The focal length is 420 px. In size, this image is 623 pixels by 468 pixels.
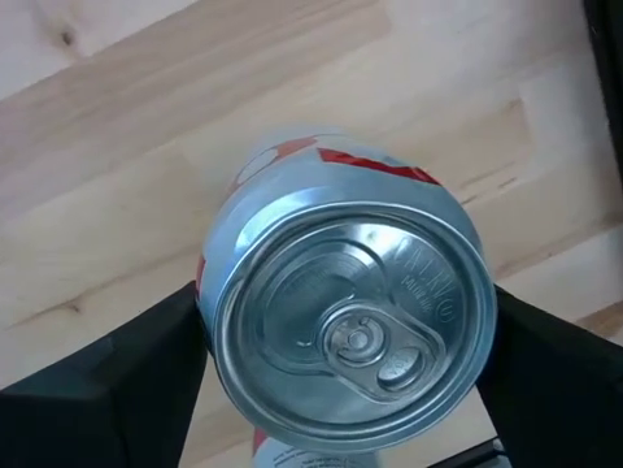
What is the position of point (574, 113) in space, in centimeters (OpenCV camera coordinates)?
(12.3, -5.6, 19.9)

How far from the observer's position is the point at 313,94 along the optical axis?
182mm

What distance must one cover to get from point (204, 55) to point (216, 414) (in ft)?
0.563

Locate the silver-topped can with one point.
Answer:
(353, 341)

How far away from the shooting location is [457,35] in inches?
7.25

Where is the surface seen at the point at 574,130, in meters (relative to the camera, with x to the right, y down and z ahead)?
(0.125, -0.049, 0.201)

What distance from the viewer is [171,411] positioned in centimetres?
7.9

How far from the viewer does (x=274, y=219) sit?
78mm

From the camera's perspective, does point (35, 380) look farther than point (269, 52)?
No

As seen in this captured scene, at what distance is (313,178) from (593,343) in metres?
0.056

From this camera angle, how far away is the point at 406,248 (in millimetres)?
81

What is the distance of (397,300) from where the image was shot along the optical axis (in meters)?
0.084

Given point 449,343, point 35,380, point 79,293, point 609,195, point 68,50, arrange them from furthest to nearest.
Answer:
point 609,195 > point 79,293 > point 68,50 > point 449,343 > point 35,380

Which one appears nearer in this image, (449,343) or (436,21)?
(449,343)

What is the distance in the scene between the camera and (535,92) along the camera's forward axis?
195 mm

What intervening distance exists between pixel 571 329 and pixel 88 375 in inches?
3.22

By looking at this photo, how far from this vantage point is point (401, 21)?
7.07 inches
